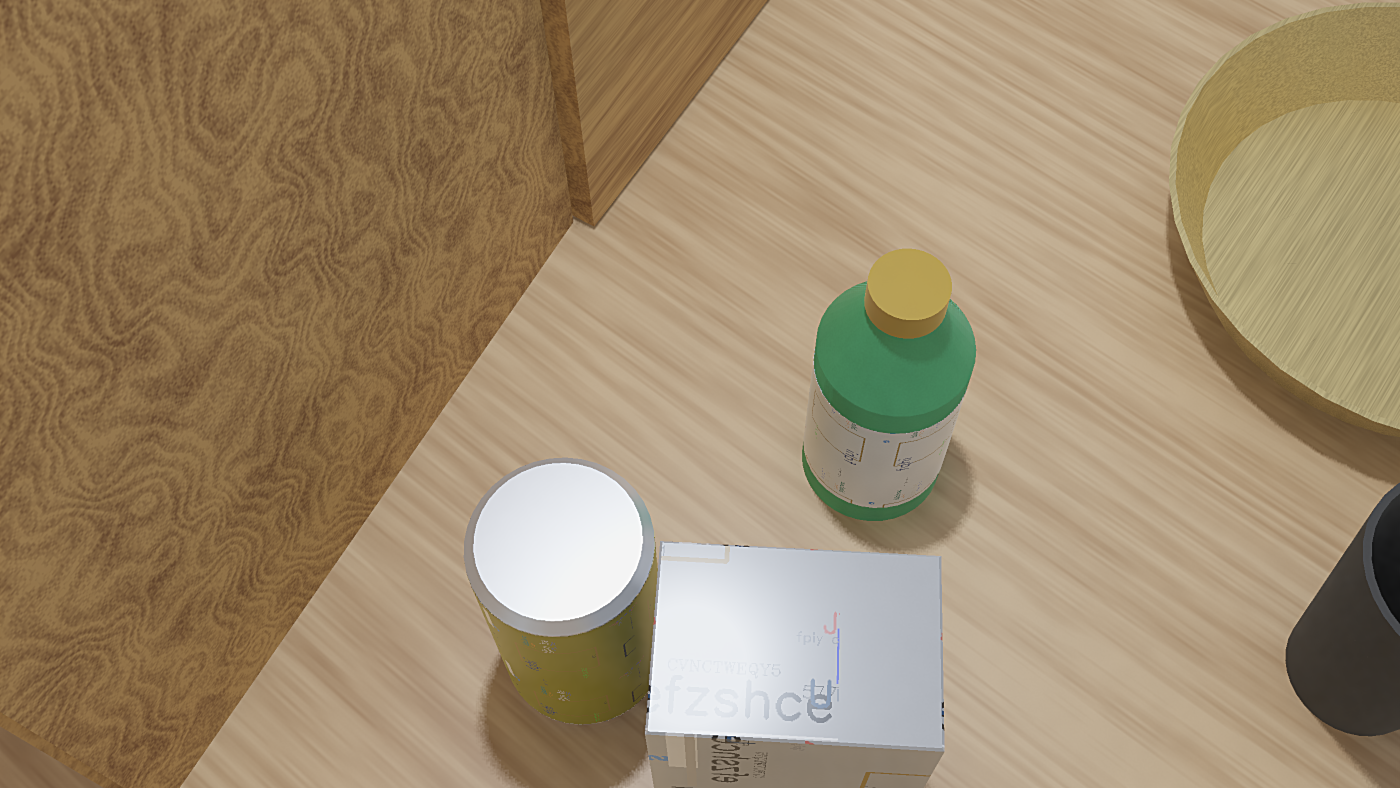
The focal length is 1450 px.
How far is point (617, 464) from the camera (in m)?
0.645
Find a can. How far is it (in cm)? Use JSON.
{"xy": [567, 586], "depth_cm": 49.0}
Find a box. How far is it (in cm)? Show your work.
Location: (795, 668)
Opposite edges: (650, 664), (942, 664)
Apparent size = 942 − 650 = 292 px
True size ≈ 8.7 cm
Distance from the camera = focal length × true size ÷ apparent size = 1450 × 8.7 ÷ 292 = 43.2 cm
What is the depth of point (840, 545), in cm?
62.6
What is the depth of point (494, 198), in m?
0.610
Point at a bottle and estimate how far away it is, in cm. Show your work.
Location: (886, 388)
Opposite edges: (813, 361), (960, 407)
Apparent size = √((960 − 813)² + (407 − 361)²) = 154 px
True size ≈ 5.9 cm
Distance from the camera = focal length × true size ÷ apparent size = 1450 × 5.9 ÷ 154 = 55.6 cm
